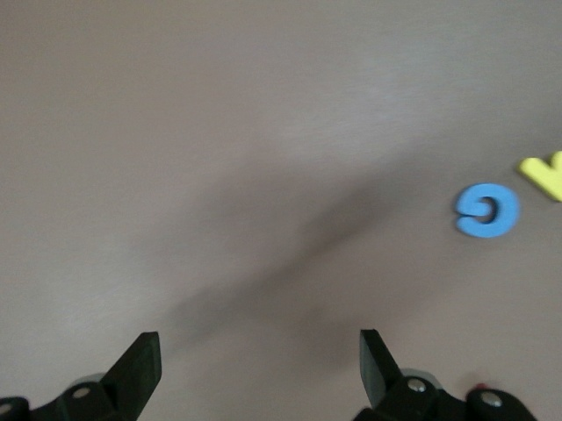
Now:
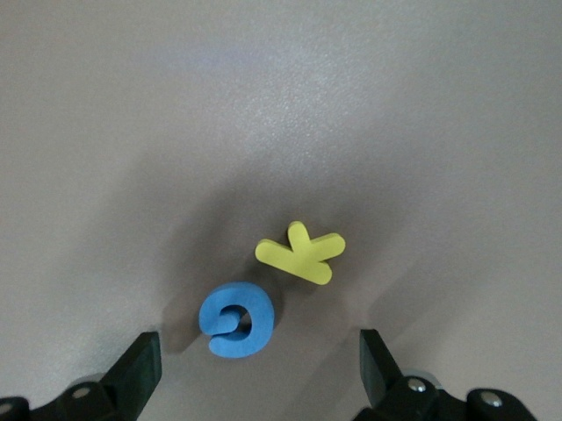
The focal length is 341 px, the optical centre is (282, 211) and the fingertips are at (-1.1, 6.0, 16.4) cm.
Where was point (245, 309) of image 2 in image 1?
[496, 203]
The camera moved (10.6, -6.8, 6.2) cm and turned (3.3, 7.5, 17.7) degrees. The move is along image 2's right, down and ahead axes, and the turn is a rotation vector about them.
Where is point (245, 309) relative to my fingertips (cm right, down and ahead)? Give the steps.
In image 1: (496, 203)
Lens distortion: small
Corrected for the turn = (496, 203) rotated by (-3.3, -7.5, -17.7) degrees = (430, 169)
Disparity in x = 430 - 245 = 185 px
Pixels from centre = 430 - 282 = 148 px
Depth = (focal length · move right - pixels from centre · move ahead) / disparity = (341 · 10.6 - 148 · 6.2) / 185 = (3614.6 - 917.6) / 185 = 2697 / 185 = 14.6 cm
Right of the camera = (x - centre x) · depth / focal length = (245 - 282) · 14.6 / 341 = -1.6 cm
Down from the camera = (y - centre y) · depth / focal length = (309 - 211) · 14.6 / 341 = 4.2 cm
From the fingertips = (right, down, depth) - fingertips = (-1.6, 4.2, 14.6) - (-1.1, 6.0, 16.4) = (-0.5, -1.8, -1.8) cm
Between the fingers? no
